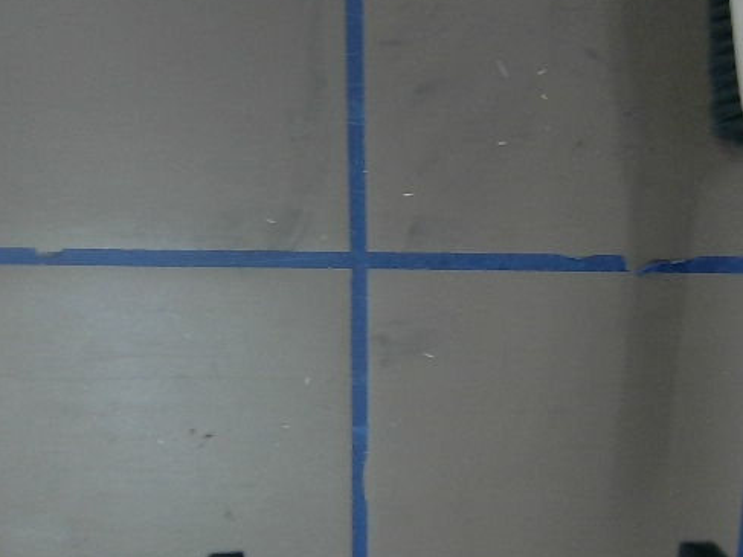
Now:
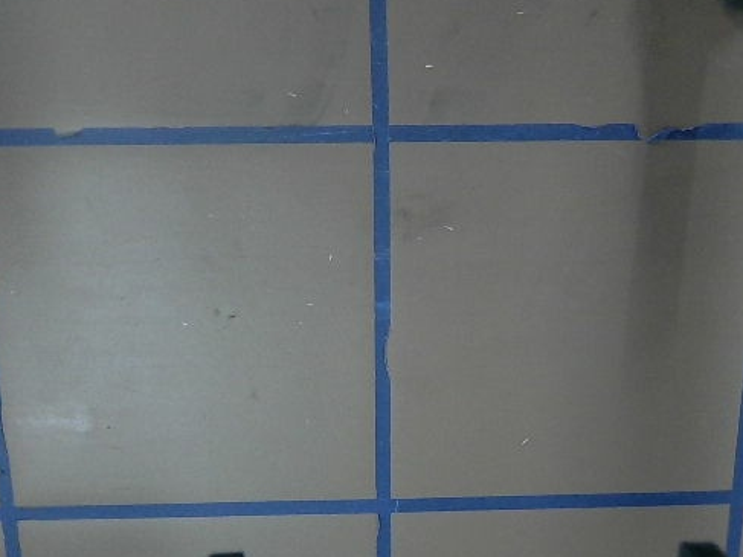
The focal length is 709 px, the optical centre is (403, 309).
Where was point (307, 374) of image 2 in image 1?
[282, 495]
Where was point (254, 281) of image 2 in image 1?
[229, 402]
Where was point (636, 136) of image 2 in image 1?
[624, 268]
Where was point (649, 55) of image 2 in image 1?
[637, 186]
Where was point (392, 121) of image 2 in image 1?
[370, 247]
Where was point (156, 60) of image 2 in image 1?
[136, 185]
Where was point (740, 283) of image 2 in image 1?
[736, 419]
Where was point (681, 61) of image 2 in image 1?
[672, 192]
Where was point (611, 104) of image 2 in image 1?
[597, 235]
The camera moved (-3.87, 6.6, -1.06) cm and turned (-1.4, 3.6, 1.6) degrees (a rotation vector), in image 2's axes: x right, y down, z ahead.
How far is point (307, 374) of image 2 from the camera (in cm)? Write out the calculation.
In image 1: (282, 495)
Lens distortion: small
With the camera's turn undone = (282, 495) rotated by (1.4, -3.6, -1.6) degrees = (242, 483)
Parallax in y = 483 - 374 = 109 px
Pixels from centre = 483 - 309 = 174 px
Depth = (focal length * move down - pixels from centre * move ahead) / parallax = (709 * 6.6 - 174 * (-1.06)) / 109 = (4679.4 - (-184.44)) / 109 = 4863.84 / 109 = 44.6 cm
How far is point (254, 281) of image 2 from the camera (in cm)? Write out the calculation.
In image 1: (229, 402)
Lens distortion: small
With the camera's turn undone = (229, 402) rotated by (1.4, -3.6, -1.6) degrees = (184, 391)
Parallax in y = 391 - 281 = 110 px
Pixels from centre = 391 - 309 = 82 px
Depth = (focal length * move down - pixels from centre * move ahead) / parallax = (709 * 6.6 - 82 * (-1.06)) / 110 = (4679.4 - (-86.92)) / 110 = 4766.32 / 110 = 43.3 cm
